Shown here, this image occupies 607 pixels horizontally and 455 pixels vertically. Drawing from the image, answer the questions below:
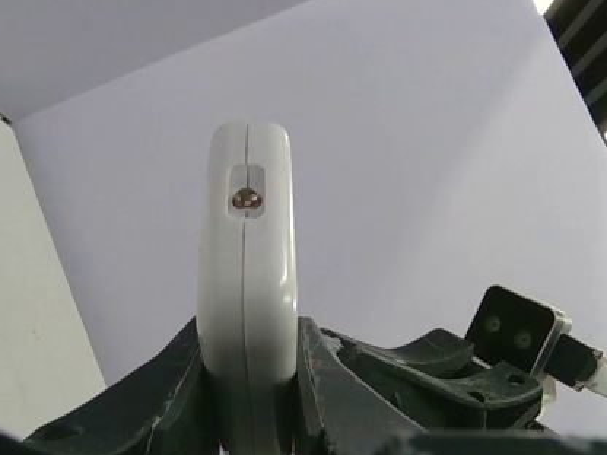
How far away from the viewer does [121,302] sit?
877mm

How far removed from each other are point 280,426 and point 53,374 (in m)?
0.64

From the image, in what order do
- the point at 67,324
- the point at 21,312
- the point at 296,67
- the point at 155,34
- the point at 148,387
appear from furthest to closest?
the point at 296,67 → the point at 155,34 → the point at 67,324 → the point at 21,312 → the point at 148,387

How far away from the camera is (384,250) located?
2.965 ft

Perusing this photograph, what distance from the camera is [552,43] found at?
3.291 ft

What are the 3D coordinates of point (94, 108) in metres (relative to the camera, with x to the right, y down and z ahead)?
(-0.354, -0.201, 0.964)

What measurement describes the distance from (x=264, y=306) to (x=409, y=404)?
13.7 centimetres

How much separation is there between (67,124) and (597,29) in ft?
7.52

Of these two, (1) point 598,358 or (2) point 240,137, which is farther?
(1) point 598,358

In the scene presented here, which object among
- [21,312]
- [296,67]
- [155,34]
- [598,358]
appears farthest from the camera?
[296,67]

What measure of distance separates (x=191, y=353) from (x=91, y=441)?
0.04 m

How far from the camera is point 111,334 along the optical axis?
863 millimetres

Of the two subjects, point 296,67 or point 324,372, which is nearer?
point 324,372

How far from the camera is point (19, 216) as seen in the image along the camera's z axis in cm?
77.7

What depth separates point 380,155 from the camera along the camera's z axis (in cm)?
94.5

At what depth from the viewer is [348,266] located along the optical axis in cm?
89.6

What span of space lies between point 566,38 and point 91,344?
2.52 m

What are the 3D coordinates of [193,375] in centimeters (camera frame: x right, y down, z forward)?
(-1.9, 2.5, 9.6)

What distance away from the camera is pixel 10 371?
1.842ft

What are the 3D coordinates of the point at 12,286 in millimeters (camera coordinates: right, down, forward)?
(-342, 69, 654)

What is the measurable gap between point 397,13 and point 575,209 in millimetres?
441

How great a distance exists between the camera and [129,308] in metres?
0.87

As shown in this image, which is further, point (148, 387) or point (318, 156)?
point (318, 156)
